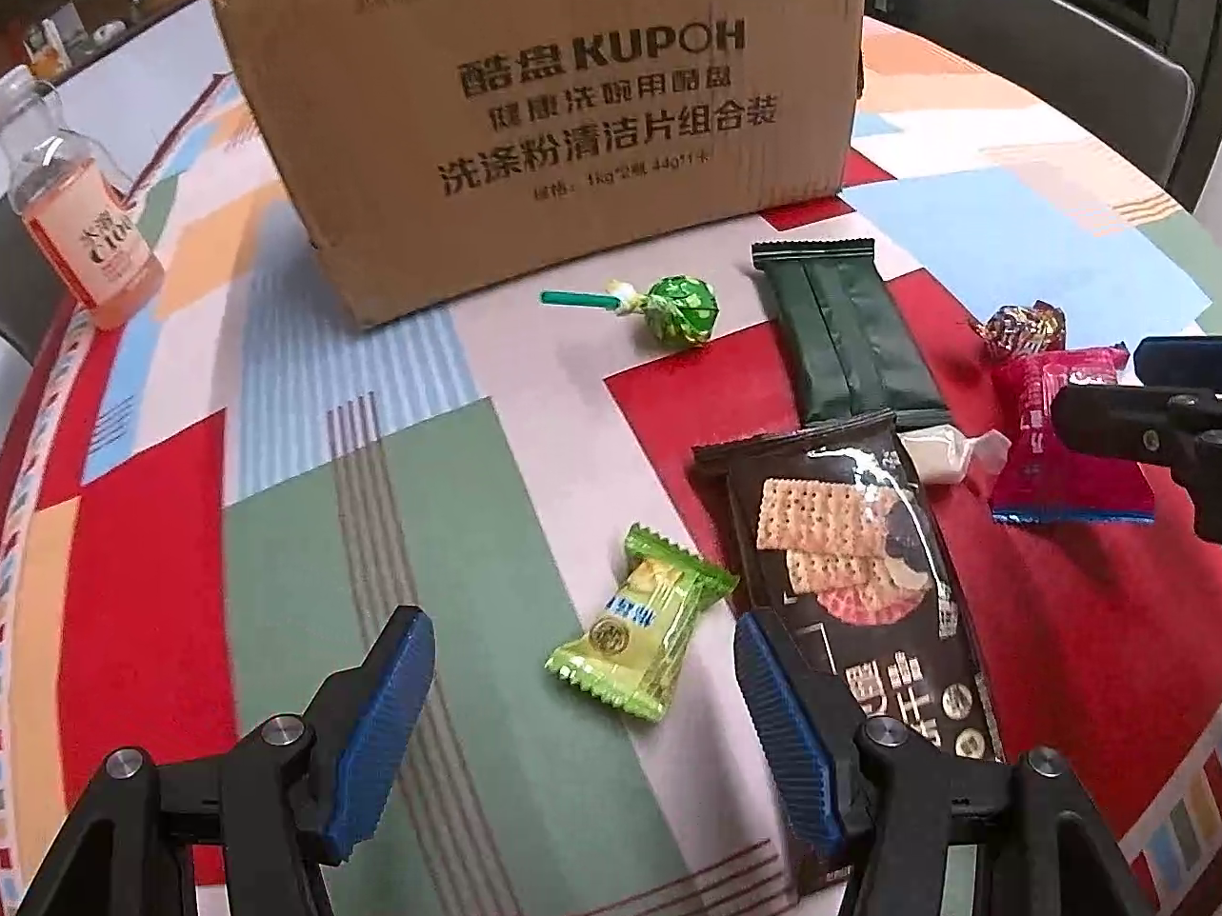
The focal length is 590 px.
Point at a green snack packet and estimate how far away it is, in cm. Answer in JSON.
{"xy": [630, 655], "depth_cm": 13.6}
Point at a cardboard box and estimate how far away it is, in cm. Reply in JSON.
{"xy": [487, 92], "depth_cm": 16.0}
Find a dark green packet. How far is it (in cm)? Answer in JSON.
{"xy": [852, 350], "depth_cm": 17.8}
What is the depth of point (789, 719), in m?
0.082
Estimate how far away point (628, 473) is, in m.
0.175
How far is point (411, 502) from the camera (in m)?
0.179
